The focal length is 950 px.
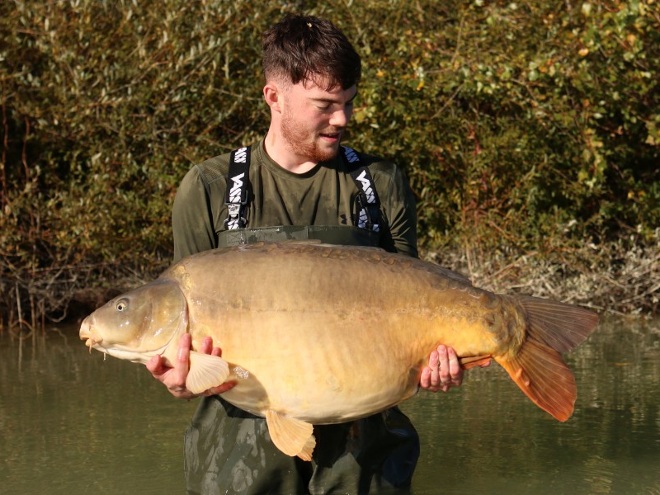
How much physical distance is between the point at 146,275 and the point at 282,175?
5.98 metres

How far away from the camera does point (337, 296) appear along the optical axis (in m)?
2.99

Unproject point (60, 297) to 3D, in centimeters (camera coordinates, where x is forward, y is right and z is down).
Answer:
(914, -262, 48)

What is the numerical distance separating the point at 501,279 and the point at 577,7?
2.49 meters

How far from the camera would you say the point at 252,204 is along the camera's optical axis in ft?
11.2

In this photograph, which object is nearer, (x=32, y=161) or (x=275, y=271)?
(x=275, y=271)

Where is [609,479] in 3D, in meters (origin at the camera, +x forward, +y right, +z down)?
(4.07, 1.20, 0.99)

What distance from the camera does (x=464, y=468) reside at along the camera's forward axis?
4252 millimetres

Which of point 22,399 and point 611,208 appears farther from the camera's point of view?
point 611,208

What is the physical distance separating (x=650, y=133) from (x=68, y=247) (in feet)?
17.5

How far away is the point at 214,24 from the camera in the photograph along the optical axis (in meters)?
8.72

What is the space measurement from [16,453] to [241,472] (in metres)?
1.81

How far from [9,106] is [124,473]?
545 centimetres

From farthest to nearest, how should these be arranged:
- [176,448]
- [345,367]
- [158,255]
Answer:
1. [158,255]
2. [176,448]
3. [345,367]

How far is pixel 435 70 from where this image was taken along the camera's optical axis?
8.59 meters

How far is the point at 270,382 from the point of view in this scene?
2917 mm

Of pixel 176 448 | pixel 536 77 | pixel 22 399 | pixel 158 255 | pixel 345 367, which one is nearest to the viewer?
pixel 345 367

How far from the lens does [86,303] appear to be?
9418 millimetres

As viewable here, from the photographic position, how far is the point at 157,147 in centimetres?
879

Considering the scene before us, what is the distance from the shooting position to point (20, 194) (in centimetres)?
841

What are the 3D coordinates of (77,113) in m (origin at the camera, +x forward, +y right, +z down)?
(8.49, -2.28, -1.21)

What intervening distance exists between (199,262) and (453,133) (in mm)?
5963

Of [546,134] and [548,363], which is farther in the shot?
[546,134]
